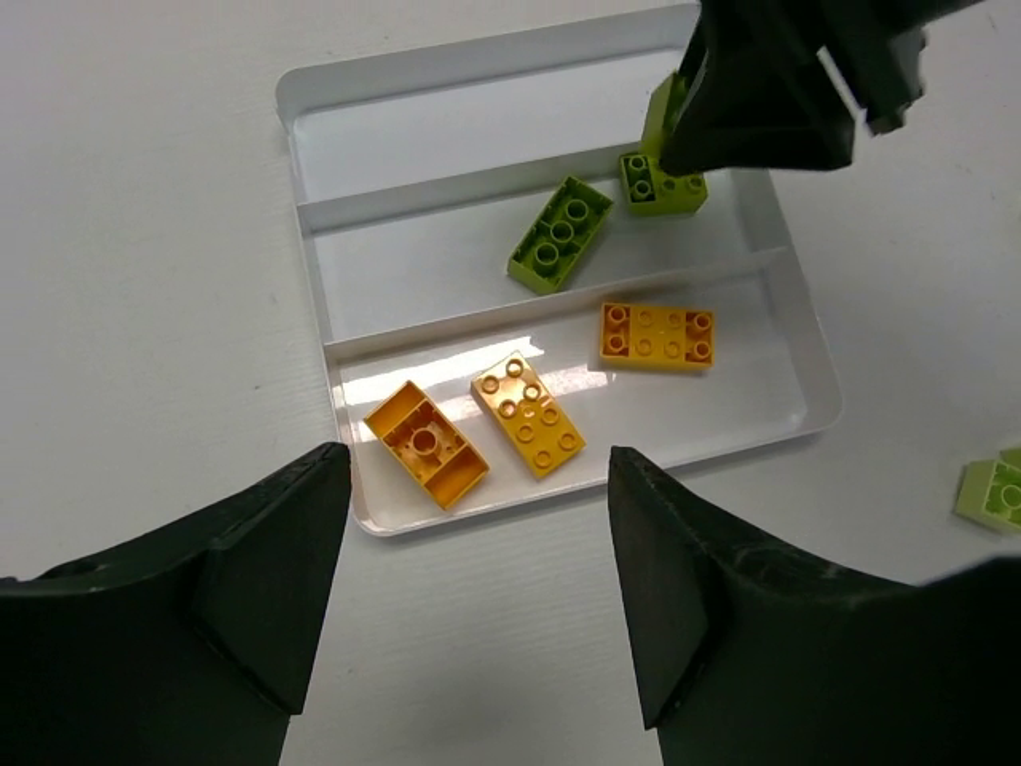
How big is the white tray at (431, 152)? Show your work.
Real size: about 26.9 cm
Edge pixels: (316, 307), (782, 219)
Size in pixels = sqrt((782 - 316)^2 + (307 - 219)^2) = 474 px
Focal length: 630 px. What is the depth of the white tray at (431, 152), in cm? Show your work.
Distance = focal length * real size / size in pixels = 630 * 26.9 / 474 = 35.8 cm
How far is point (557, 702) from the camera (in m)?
0.328
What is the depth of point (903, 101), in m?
0.199
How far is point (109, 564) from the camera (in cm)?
7.8
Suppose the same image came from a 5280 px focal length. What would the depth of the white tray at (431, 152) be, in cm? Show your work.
Distance = focal length * real size / size in pixels = 5280 * 26.9 / 474 = 299.6 cm
